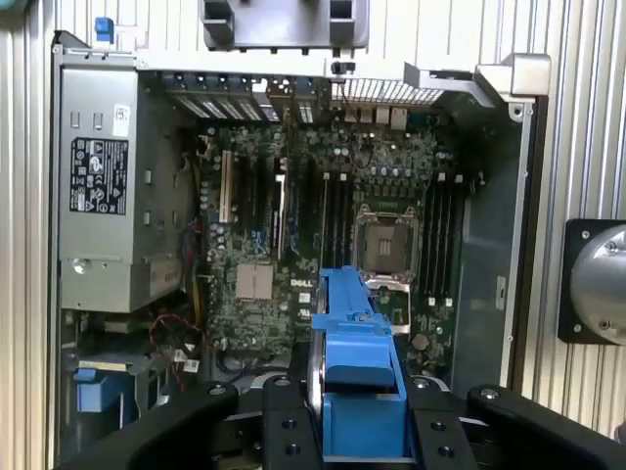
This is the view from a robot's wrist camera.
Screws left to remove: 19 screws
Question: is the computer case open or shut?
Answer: Open

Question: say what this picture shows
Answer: A top-down view from a gripper with blue fingers over an opened desktop computer case, with its motherboard and power supply exposed.

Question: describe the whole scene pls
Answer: An open computer case lies on a ribbed metallic surface, showing a green motherboard with a CPU socket, memory slots and expansion slots. A grey power supply with a black label sits on the left. A gripper with blue fingers reaches in from the bottom, and a round silver part on a black base is at the right edge.

Question: what depth is the point at (303, 390) at
(in centimeters)
Answer: 10.2 centimeters

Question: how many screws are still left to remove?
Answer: There are 19 screws left to remove.

Question: In this picture, how far from the camera is the point at (356, 332)? (in centimeters)
Answer: 11.4 centimeters

Question: What's the distance from my viewpoint to the point at (255, 43)? (in centimeters)
Answer: 47.4 centimeters

Question: How much further from the lens than the point at (446, 88) is the point at (26, 300)? (in centimeters)
Answer: 18.6 centimeters

